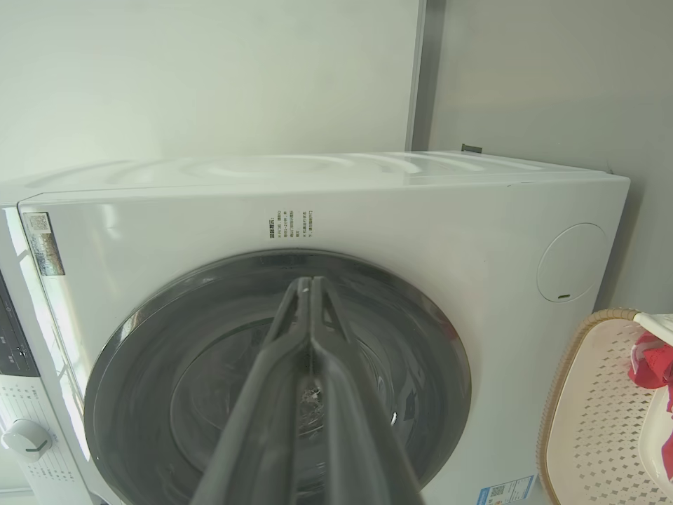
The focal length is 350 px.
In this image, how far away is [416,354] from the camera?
0.42 meters

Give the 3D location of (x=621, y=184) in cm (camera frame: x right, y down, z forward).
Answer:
(36.6, -8.8, 45.2)

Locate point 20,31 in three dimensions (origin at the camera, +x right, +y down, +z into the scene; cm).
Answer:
(-70.5, -49.7, 75.3)

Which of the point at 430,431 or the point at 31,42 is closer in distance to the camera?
the point at 430,431

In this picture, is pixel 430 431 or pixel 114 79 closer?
pixel 430 431

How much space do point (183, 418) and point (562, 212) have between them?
0.56 m

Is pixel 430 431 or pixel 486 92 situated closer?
pixel 430 431

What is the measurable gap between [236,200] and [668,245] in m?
0.51

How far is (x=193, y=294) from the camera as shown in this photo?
1.241 feet

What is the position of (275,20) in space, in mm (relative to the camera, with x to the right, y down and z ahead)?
(-144, -547, 848)

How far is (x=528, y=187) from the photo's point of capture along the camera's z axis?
0.42m

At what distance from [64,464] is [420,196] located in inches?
24.17

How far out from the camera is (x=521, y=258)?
0.45 metres

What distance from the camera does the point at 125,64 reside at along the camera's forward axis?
2.677ft

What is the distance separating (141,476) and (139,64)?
0.86 m

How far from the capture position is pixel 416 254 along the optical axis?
0.42 metres

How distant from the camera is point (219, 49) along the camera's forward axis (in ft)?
2.77

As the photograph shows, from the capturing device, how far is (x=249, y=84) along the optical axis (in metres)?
0.88

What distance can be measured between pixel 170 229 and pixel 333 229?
0.18 metres

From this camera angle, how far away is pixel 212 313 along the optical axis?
0.39m

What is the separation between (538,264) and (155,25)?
92.9cm
